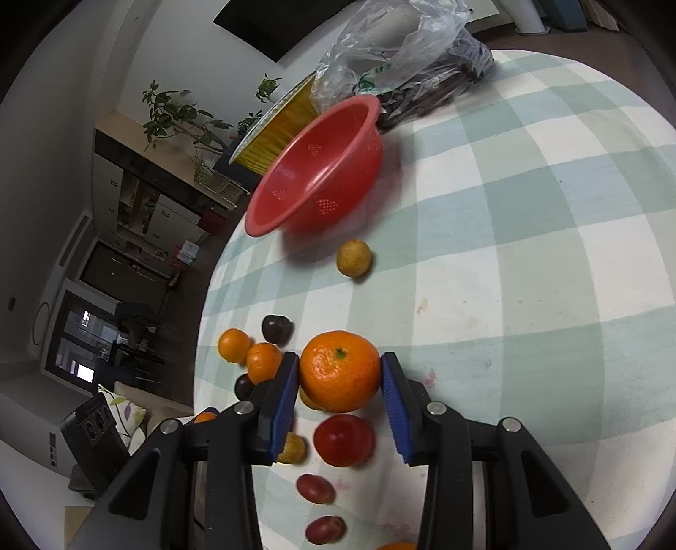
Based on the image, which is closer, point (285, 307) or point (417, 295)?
point (417, 295)

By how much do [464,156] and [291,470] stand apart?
0.913ft

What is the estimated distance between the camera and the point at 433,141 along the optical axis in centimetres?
20.0

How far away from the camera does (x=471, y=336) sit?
121mm

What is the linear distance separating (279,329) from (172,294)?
485.2cm

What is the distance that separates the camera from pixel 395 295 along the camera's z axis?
0.167 m

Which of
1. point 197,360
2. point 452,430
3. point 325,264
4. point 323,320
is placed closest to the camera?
point 452,430

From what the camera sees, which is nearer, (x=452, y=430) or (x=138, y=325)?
(x=452, y=430)

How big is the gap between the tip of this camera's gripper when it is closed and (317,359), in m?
0.022

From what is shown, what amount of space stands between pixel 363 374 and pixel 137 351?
3852mm

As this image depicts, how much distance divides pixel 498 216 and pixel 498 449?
5.12 inches

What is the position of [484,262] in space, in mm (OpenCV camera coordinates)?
(83, -18, 130)

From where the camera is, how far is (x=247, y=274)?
359 mm

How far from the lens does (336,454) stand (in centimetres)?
11.6

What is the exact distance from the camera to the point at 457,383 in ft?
0.379

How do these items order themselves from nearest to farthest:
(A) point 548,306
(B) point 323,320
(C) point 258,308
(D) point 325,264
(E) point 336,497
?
(A) point 548,306, (E) point 336,497, (B) point 323,320, (D) point 325,264, (C) point 258,308

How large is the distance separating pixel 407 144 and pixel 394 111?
0.060 meters

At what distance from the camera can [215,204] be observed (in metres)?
2.915

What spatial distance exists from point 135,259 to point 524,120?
5.976 metres

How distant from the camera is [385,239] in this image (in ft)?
0.634

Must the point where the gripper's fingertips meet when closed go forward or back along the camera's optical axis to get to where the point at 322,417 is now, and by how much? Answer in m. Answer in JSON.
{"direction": "forward", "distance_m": 0.036}

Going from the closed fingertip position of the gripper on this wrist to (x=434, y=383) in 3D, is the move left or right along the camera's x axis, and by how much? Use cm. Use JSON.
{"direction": "right", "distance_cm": 4.9}

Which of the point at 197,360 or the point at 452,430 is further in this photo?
the point at 197,360

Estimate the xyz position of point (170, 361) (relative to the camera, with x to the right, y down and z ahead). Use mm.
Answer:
(-2101, 835, 2662)

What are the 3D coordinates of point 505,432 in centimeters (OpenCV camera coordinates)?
(5.4, 4.5, 6.2)

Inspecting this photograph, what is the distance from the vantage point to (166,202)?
2.901m

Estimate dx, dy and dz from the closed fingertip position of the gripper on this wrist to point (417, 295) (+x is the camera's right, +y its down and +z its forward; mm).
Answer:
(47, -36, 25)
